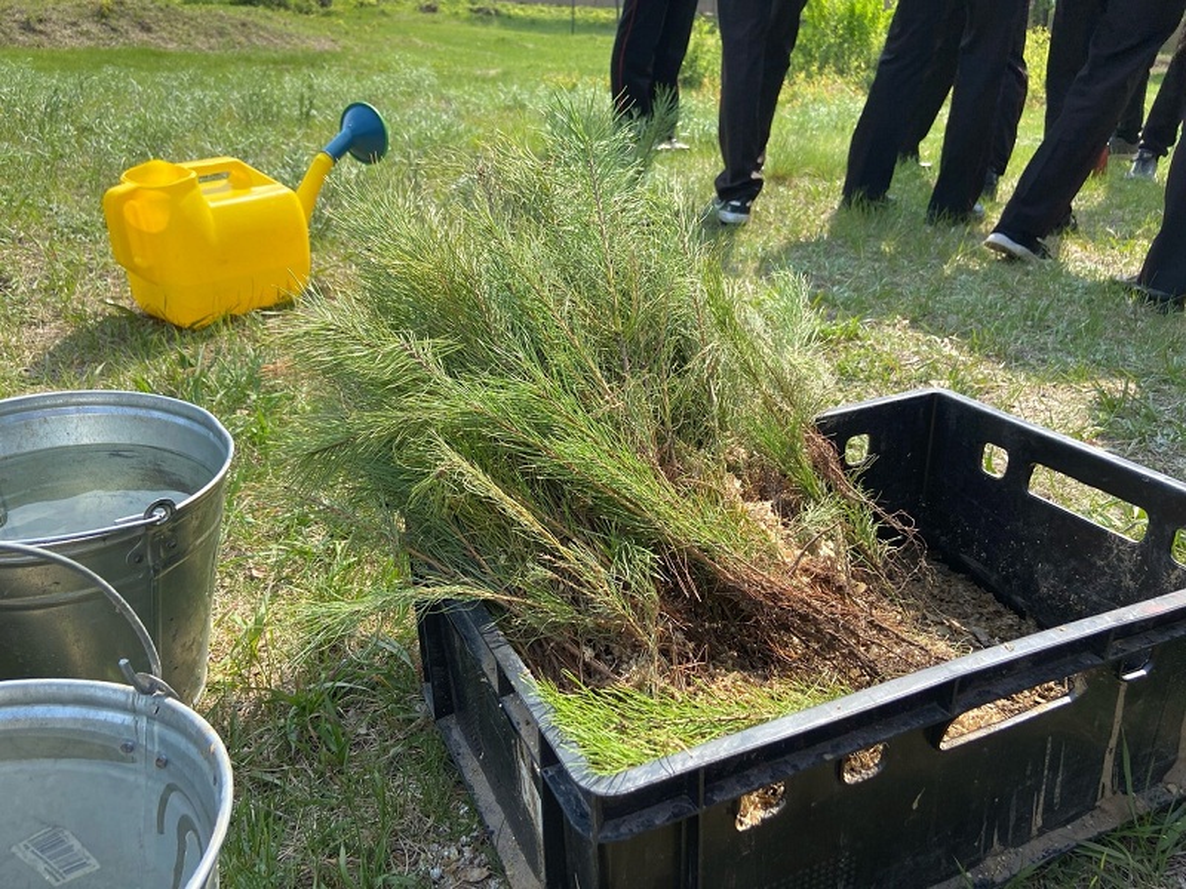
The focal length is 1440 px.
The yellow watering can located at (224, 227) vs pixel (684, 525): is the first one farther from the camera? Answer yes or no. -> yes
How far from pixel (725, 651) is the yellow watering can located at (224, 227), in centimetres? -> They're about 111.2 cm apart.
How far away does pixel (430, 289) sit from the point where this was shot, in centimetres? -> Pixel (430, 289) sits about 146.2 cm away.
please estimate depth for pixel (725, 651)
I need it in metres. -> It's 1.422 m away.
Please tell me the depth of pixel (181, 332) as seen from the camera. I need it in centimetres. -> Depth: 217.9 cm.
